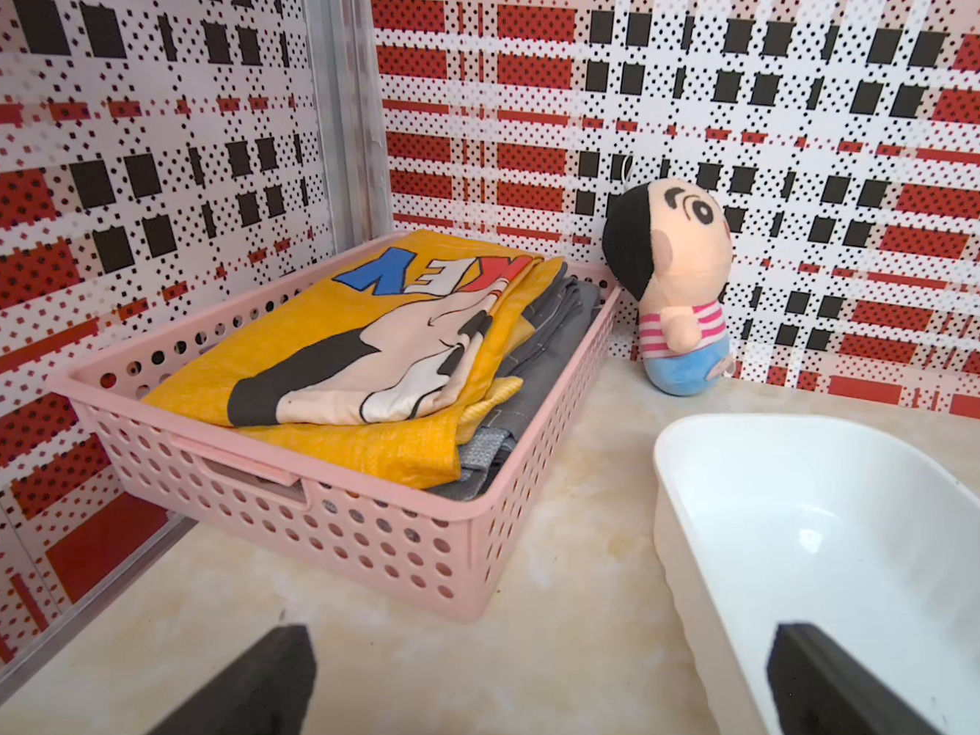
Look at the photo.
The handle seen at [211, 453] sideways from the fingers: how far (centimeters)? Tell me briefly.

For the handle seen at [211, 453]: 15 cm left.

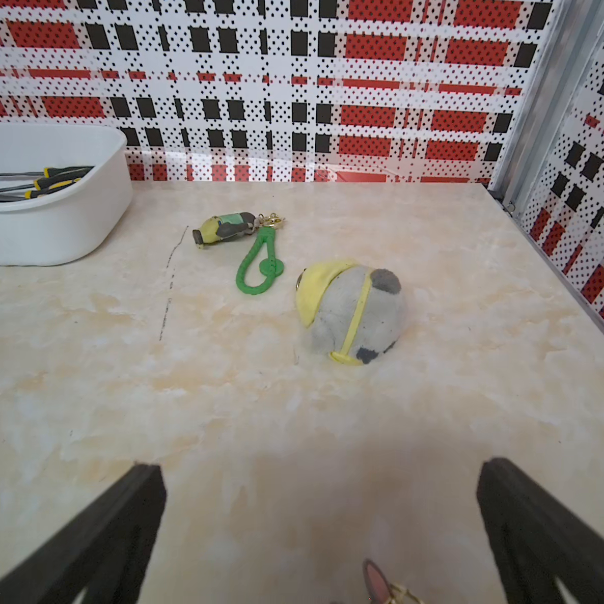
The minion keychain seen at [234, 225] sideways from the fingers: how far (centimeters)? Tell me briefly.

For the minion keychain seen at [234, 225]: 8 cm left.

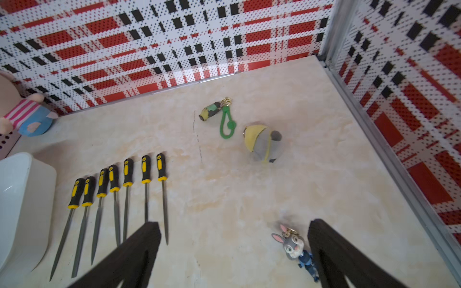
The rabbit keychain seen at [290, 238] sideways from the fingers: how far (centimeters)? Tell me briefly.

For the rabbit keychain seen at [290, 238]: 9 cm right.

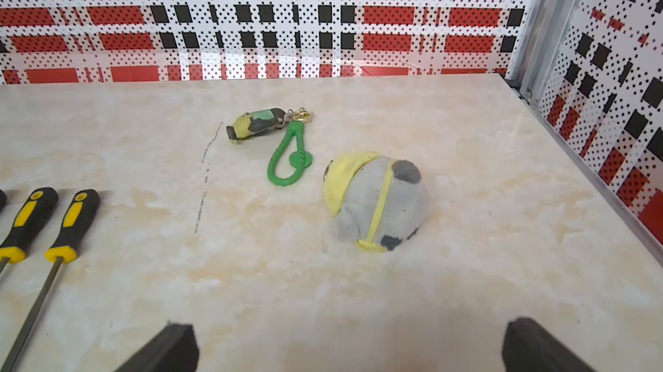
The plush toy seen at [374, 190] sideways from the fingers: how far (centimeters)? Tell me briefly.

For the plush toy seen at [374, 190]: 2 cm right.

